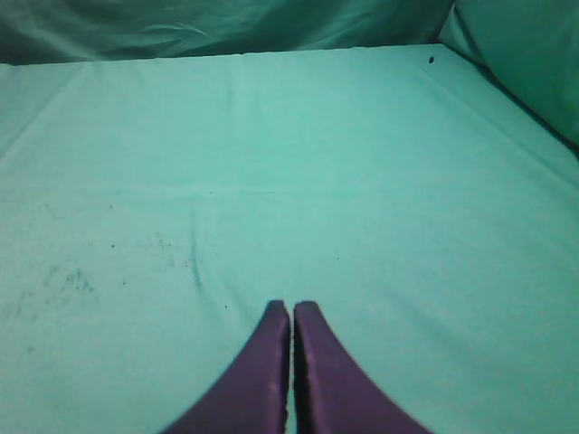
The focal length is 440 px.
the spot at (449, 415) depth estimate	23.3 cm
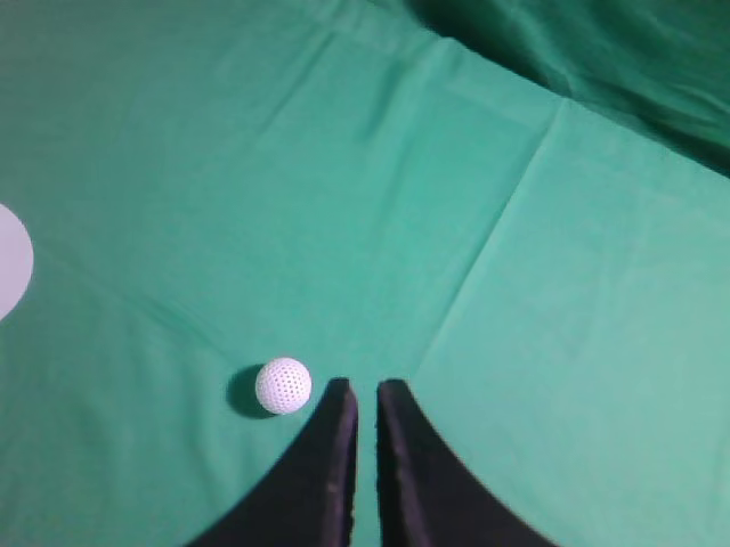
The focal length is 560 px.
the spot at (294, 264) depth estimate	47.0 cm
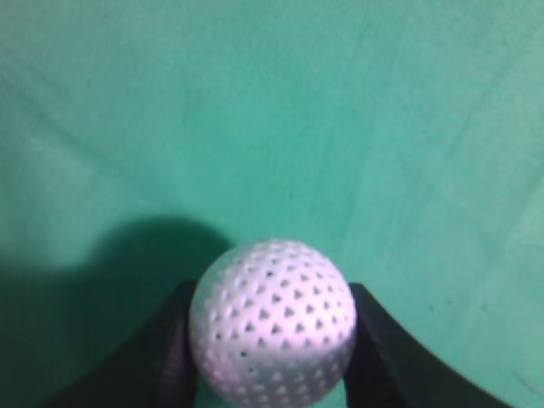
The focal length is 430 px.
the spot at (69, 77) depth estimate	14.7 cm
